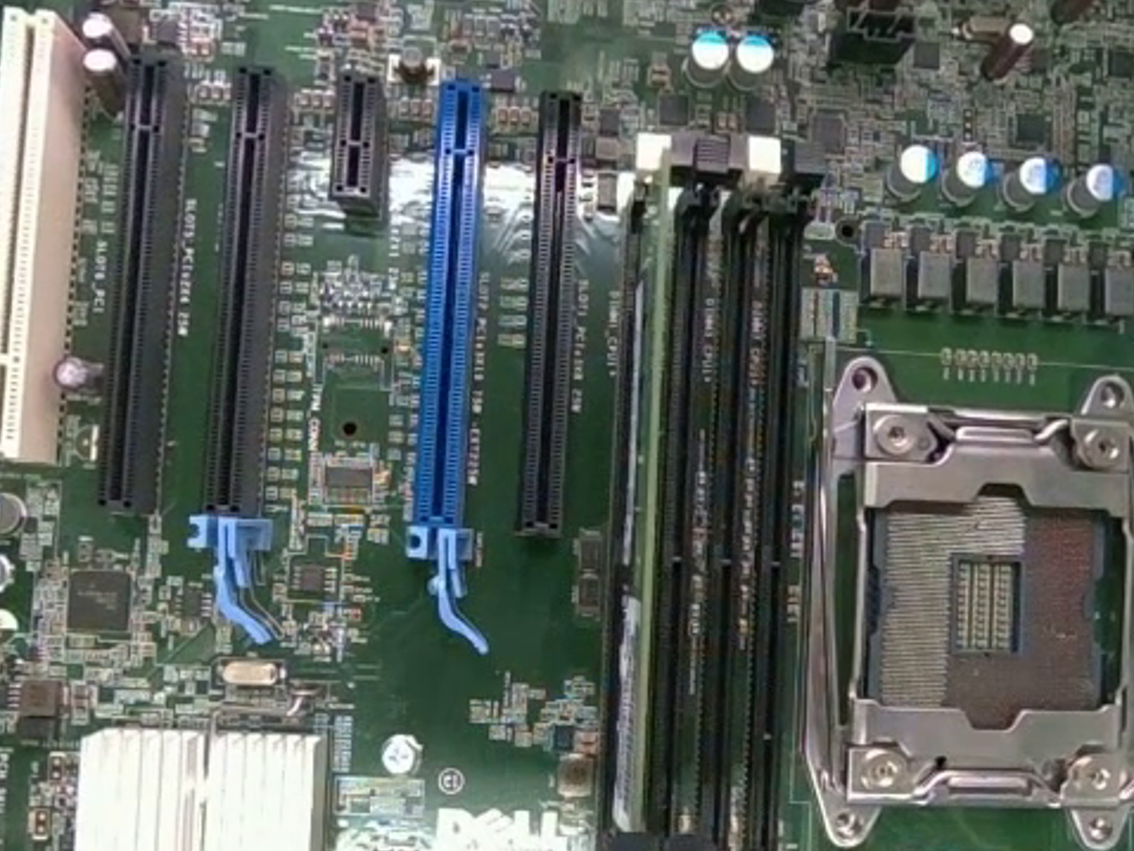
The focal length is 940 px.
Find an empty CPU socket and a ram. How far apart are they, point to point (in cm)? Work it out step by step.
Empty CPU socket: at (978, 598), depth ≈ 20.0 cm
Ram: at (648, 482), depth ≈ 17.5 cm
Gap in the image plane ≈ 7.6 cm
Depth gap = 20.0 − 17.5 = 2.5 cm
Total distance = √(gap in the image plane² + depth gap²) = √(7.6² + 2.5²) = 8.0 cm
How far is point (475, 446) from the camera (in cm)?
19.6
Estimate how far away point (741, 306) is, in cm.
19.9
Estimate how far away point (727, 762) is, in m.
0.194
